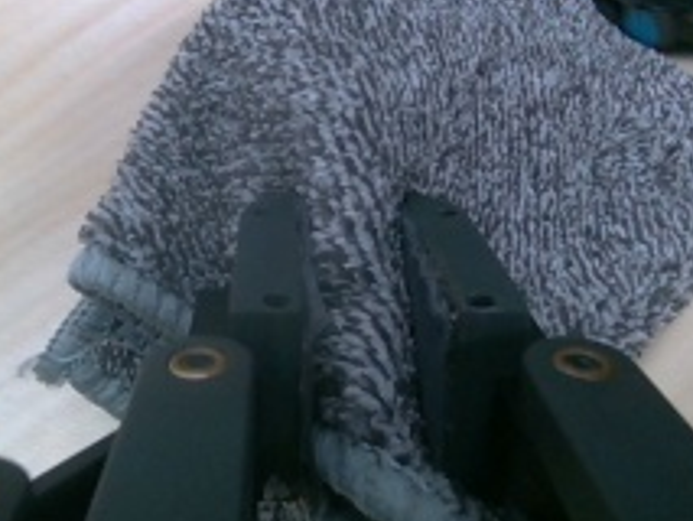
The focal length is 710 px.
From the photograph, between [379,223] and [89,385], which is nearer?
[379,223]

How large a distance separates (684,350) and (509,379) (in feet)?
0.37

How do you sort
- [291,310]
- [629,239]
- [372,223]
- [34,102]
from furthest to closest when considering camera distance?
[34,102] > [629,239] > [372,223] > [291,310]

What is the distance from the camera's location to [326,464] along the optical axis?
3.31 inches

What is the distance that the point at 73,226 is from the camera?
0.550 ft

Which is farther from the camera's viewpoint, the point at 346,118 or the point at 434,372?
the point at 346,118

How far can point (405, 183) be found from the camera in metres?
0.10

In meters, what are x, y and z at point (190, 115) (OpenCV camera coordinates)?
(-0.026, -0.024, 0.114)

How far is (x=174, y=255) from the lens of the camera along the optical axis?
0.349ft

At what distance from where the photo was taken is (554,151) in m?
0.12

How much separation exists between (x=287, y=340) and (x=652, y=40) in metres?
0.16

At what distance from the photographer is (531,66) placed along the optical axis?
12.9 cm

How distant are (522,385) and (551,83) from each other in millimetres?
73

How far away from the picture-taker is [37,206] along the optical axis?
0.17 m

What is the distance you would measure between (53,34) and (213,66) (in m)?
0.09

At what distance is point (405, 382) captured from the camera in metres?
0.09

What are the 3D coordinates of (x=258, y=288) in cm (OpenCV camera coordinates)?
(-1.0, 0.3, 7.8)

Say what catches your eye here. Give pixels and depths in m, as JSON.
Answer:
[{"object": "grey cloth", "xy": [437, 112], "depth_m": 0.112}]
